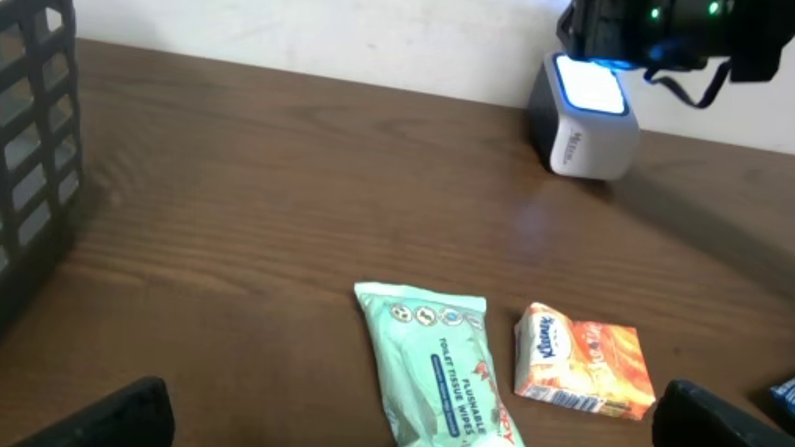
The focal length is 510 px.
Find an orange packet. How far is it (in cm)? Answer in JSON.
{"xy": [582, 367], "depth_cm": 28.7}
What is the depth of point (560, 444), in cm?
27.7
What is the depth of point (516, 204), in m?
0.458
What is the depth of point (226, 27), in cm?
55.8
